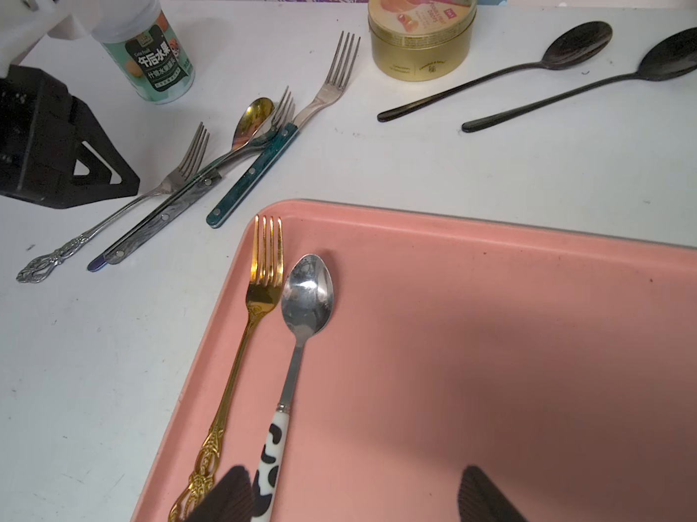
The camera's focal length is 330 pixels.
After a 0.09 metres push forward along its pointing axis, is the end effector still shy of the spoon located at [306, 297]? Yes
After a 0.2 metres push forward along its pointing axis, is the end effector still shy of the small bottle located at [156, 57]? Yes
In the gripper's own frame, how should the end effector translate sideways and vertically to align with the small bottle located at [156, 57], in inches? Left 7.6 inches / up 5.3 inches
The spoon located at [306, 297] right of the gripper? No
